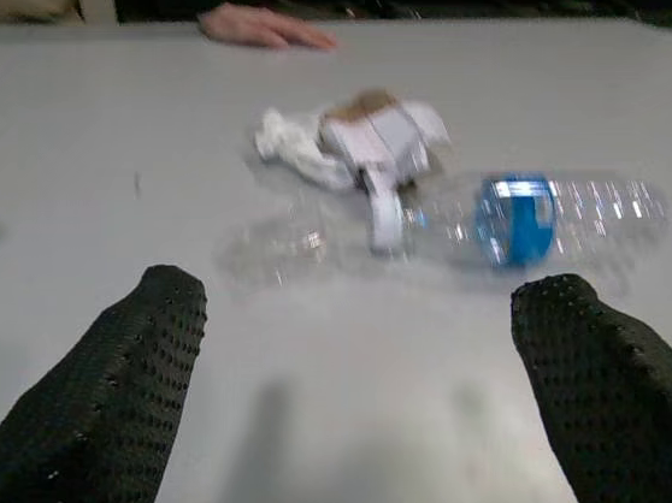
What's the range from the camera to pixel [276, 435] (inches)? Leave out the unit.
7.0
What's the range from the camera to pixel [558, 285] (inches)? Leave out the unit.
3.5
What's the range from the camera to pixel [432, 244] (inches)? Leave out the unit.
10.4
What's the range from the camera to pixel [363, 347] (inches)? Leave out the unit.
8.5
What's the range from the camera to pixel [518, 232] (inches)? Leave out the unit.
9.5
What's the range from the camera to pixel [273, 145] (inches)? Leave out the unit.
13.0
